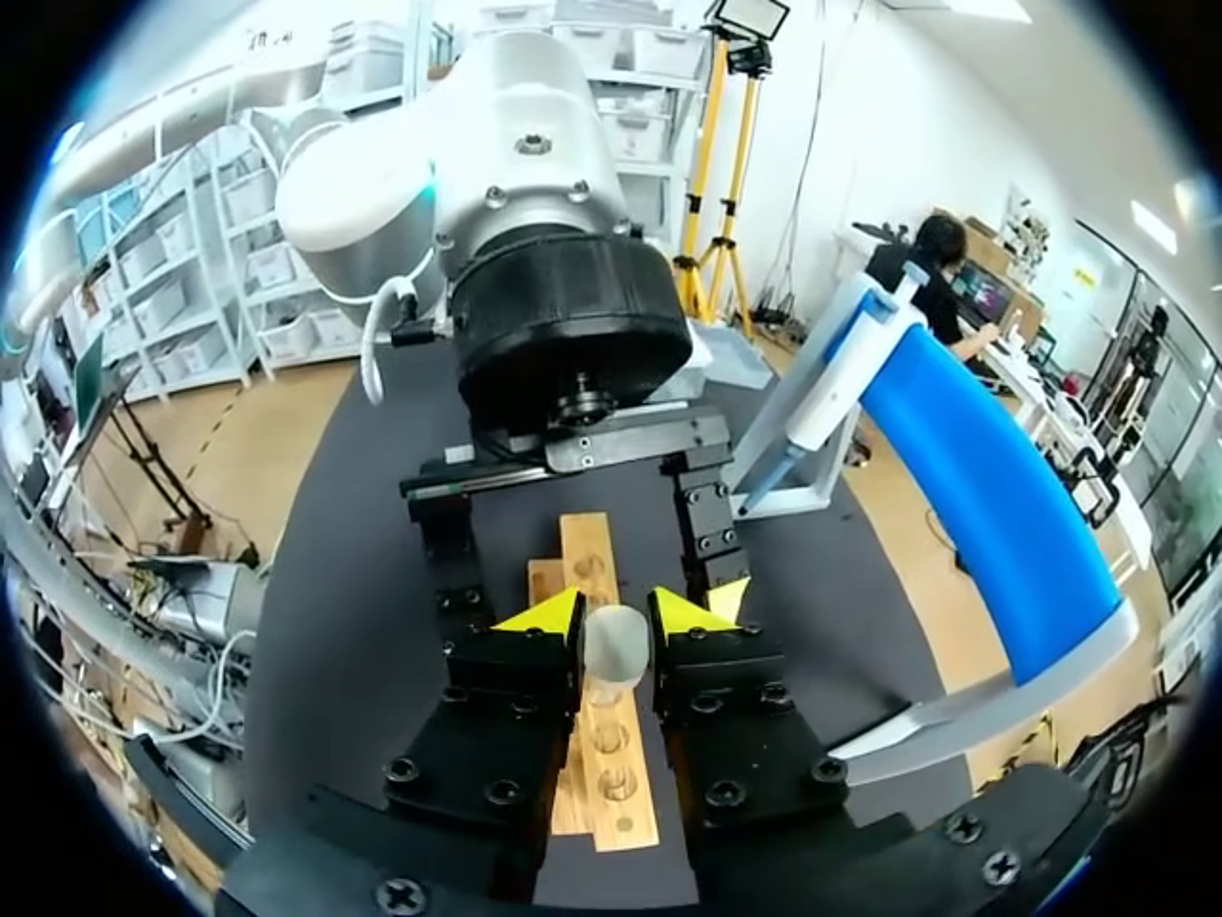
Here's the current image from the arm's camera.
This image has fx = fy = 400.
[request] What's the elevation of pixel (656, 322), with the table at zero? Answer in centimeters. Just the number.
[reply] 29.3
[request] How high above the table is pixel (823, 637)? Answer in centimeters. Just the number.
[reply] 0.0
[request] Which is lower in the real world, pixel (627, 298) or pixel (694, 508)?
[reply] pixel (694, 508)
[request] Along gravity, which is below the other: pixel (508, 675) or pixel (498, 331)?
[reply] pixel (508, 675)
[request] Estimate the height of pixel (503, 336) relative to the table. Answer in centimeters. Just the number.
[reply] 29.3
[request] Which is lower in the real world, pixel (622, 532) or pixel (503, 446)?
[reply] pixel (622, 532)
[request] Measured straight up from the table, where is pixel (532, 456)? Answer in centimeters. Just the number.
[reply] 22.6
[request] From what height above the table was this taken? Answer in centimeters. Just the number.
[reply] 33.7
